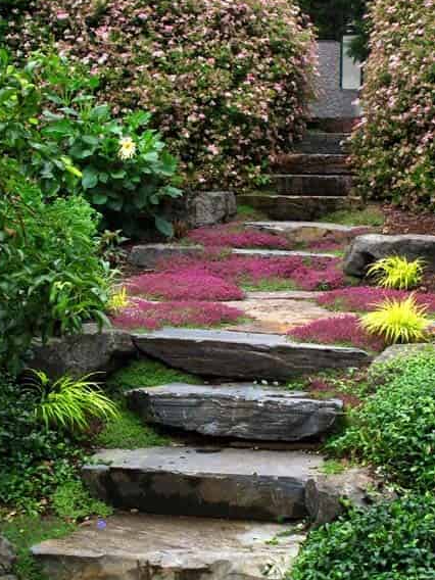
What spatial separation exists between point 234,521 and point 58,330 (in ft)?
4.82

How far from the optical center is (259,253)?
25.1 feet

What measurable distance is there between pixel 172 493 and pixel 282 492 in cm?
48

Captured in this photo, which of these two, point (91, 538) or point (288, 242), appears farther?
point (288, 242)

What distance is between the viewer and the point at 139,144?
7695 millimetres

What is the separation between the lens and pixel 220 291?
6.45 meters

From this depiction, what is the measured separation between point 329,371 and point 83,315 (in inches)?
52.4

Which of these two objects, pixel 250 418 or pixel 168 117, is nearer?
pixel 250 418

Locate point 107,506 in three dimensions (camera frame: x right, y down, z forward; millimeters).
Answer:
(-478, 946, 4205)

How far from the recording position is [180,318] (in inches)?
222

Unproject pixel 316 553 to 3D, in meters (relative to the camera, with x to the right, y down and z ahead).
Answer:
(0.36, 0.97, 3.56)

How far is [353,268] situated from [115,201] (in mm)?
2050

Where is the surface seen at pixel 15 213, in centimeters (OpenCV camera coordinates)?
(-84, -32, 401)

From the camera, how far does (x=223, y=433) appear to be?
4567 mm

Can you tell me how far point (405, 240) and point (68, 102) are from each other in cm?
273

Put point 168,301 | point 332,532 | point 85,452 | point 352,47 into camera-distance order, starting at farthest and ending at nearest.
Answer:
point 352,47 > point 168,301 > point 85,452 > point 332,532

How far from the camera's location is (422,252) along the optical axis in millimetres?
6881

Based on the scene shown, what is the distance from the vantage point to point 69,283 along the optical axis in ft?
13.2

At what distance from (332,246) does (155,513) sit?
4.14 meters

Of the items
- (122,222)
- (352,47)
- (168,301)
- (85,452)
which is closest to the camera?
(85,452)

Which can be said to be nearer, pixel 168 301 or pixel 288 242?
pixel 168 301

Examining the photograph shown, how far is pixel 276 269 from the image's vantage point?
7253 mm

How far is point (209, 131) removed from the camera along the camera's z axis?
28.4 ft
